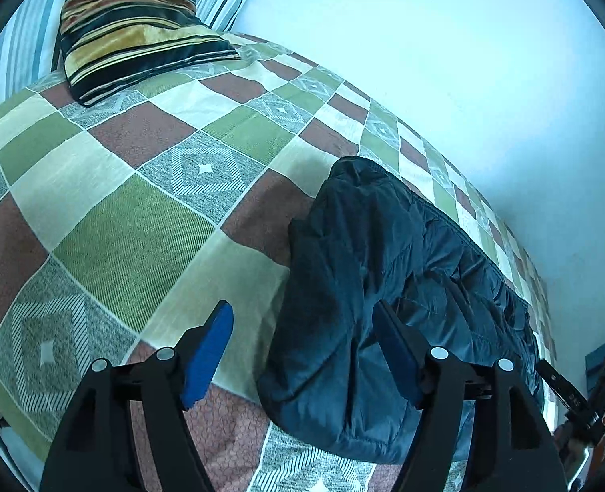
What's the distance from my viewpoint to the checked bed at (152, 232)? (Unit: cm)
15.9 cm

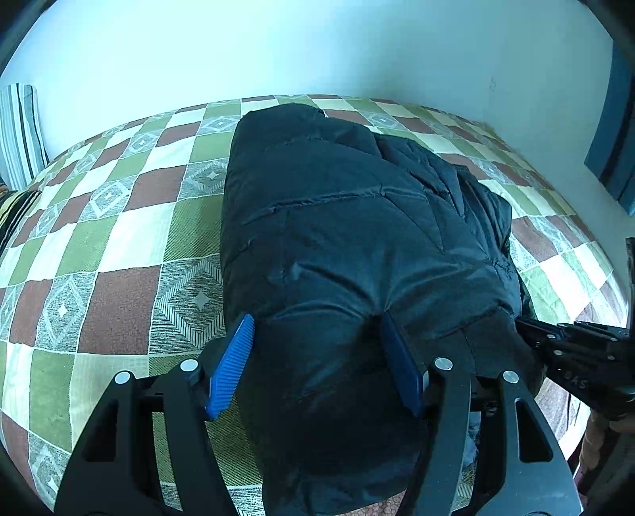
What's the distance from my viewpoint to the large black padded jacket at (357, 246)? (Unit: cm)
12.9 cm

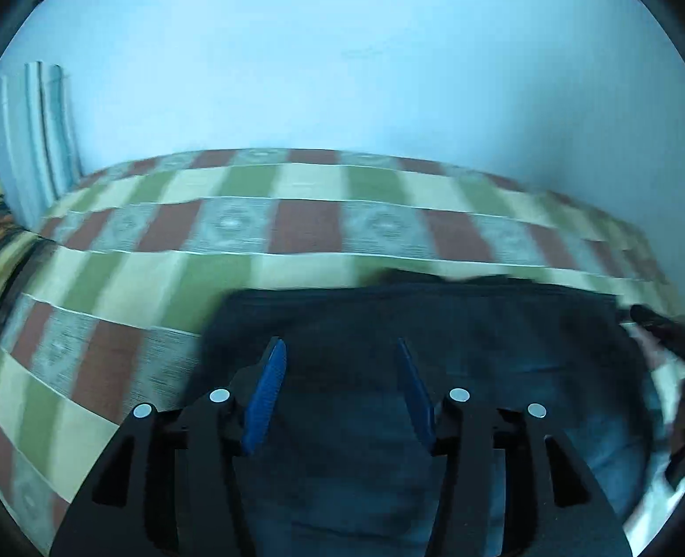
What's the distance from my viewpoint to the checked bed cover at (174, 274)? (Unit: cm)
27.8 cm

